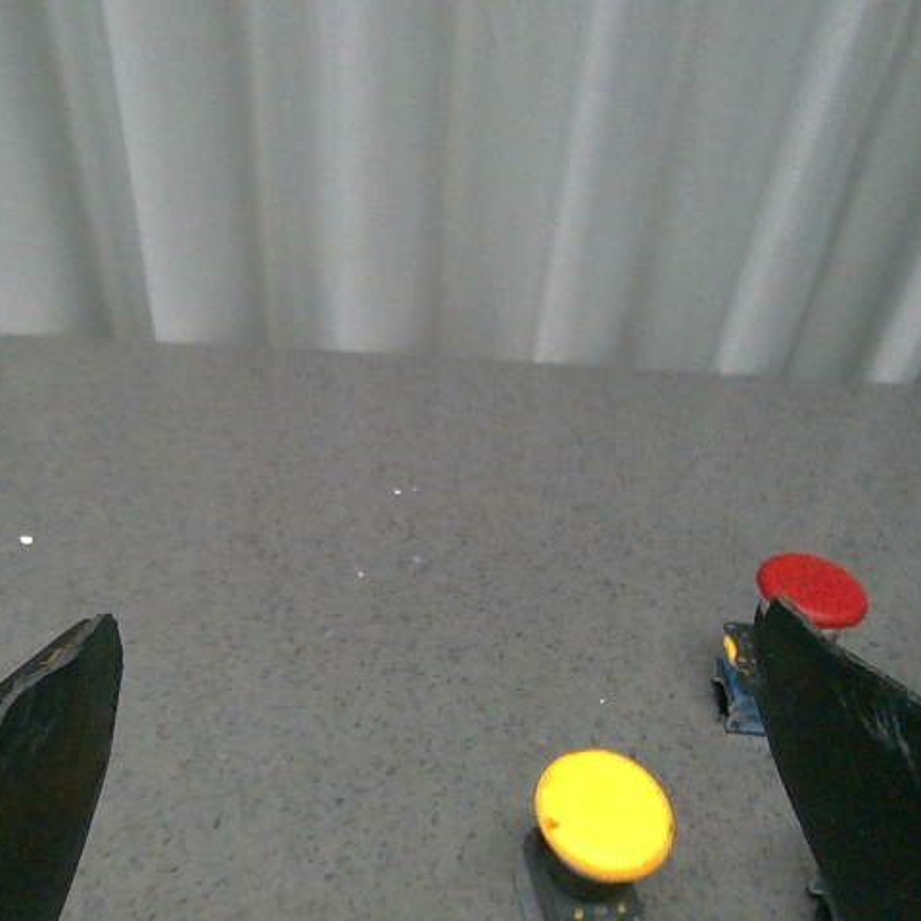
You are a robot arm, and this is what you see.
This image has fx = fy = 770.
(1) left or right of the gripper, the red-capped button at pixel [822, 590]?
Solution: right
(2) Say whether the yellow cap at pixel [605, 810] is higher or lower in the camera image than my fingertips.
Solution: lower
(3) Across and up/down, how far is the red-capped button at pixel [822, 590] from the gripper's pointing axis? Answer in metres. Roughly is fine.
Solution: 0.16 metres right; 0.11 metres down
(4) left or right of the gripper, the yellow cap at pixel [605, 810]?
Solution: right
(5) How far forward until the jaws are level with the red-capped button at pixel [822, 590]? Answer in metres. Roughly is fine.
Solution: 0.14 metres
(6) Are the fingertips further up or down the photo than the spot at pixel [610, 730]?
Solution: up
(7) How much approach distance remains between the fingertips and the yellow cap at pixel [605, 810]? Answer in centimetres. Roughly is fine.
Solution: 6 centimetres
